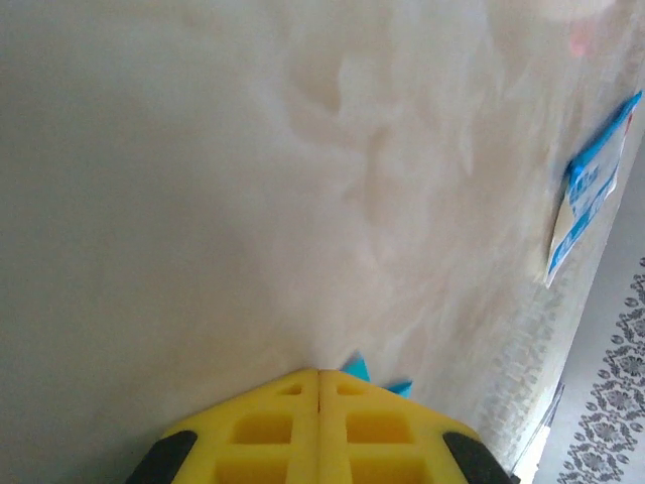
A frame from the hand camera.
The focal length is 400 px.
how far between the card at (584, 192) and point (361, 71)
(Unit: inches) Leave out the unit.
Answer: 9.4
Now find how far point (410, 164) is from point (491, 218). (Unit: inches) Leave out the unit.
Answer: 2.8
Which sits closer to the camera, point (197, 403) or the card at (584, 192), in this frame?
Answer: point (197, 403)
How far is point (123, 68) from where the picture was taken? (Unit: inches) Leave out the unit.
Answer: 1.8
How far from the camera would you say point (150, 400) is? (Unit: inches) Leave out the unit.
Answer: 2.5
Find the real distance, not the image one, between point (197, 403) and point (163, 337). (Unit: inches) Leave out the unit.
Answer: 0.7
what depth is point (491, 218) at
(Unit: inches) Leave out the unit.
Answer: 6.0
